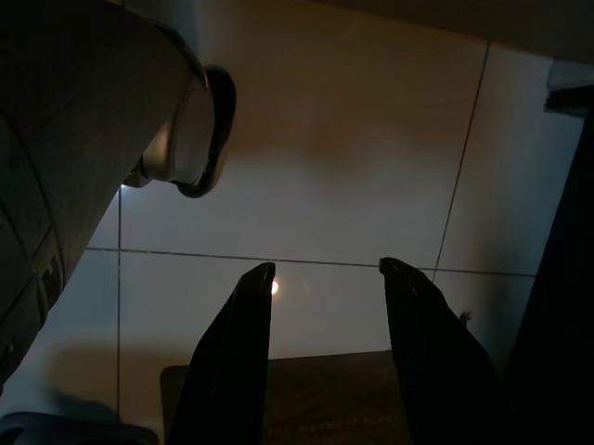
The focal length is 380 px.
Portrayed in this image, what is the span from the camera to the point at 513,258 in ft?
2.310

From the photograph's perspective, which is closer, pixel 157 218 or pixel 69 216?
pixel 69 216

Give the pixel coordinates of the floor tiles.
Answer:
(353, 168)

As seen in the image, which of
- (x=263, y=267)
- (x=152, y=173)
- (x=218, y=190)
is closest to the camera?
(x=263, y=267)

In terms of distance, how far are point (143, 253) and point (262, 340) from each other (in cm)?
56.4

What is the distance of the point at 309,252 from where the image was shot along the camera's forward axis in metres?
0.632

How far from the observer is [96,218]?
0.449ft

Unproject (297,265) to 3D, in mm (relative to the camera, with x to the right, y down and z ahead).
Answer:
(-4, 80, 634)

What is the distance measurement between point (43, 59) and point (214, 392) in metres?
0.104

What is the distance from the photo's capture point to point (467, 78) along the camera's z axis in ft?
1.937

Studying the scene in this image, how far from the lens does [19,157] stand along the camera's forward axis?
0.299 ft

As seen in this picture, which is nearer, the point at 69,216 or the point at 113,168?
the point at 69,216

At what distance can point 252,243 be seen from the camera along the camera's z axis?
2.004ft

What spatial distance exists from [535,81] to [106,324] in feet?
2.652

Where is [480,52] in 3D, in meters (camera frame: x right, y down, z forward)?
(0.281, -0.258, 0.582)

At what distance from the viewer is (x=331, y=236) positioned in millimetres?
630

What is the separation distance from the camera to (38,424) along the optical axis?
637mm

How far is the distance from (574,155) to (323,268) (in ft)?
1.589
